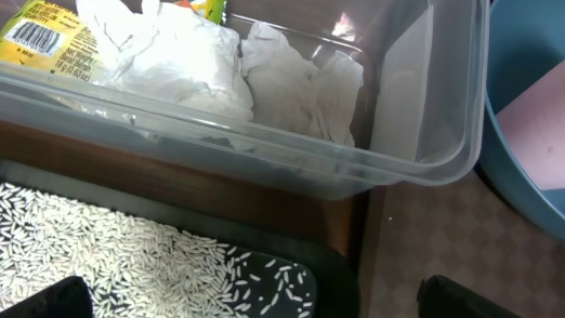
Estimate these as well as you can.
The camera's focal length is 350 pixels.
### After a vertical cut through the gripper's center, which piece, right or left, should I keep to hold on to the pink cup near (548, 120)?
right

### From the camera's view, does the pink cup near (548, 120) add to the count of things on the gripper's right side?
yes

